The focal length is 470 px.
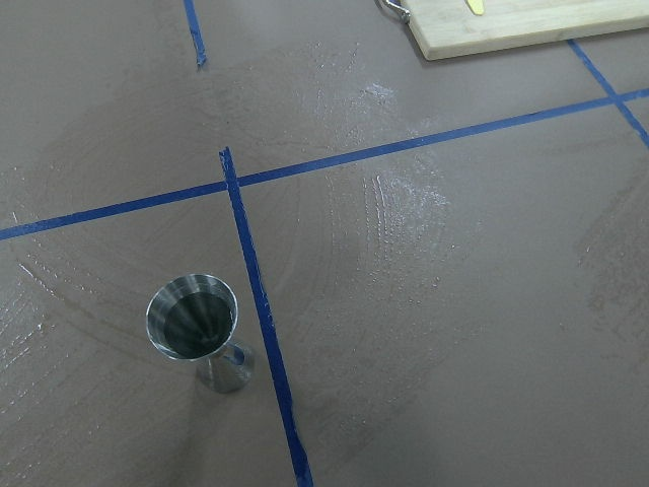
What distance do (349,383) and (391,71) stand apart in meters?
0.32

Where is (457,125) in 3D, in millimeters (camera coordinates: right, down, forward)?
(130, -118, 463)

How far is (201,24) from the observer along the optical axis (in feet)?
1.70

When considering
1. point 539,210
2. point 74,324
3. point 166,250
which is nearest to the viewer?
point 74,324

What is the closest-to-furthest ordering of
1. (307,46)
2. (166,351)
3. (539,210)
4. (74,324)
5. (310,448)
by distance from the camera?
(166,351), (310,448), (74,324), (539,210), (307,46)

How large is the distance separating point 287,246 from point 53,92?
292 millimetres

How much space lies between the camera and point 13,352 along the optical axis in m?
0.35

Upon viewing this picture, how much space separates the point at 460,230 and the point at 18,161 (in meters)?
0.40

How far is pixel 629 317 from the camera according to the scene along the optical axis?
37.6cm

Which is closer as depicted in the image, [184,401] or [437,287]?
[184,401]

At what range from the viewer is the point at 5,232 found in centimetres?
39.5

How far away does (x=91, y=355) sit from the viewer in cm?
35.0

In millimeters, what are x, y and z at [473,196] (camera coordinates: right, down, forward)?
(133, -45, 425)

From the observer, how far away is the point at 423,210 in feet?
1.37

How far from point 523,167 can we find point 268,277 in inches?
10.19

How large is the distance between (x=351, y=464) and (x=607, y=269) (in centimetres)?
26.5

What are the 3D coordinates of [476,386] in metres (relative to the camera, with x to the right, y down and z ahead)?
(0.111, 0.103, 0.348)

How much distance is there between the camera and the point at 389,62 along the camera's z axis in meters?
0.50

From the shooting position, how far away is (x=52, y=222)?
40.1 cm

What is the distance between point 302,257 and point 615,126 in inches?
13.45

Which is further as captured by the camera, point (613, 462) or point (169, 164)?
point (169, 164)

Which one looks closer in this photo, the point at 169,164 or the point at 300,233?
the point at 300,233

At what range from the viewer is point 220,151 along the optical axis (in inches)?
17.34
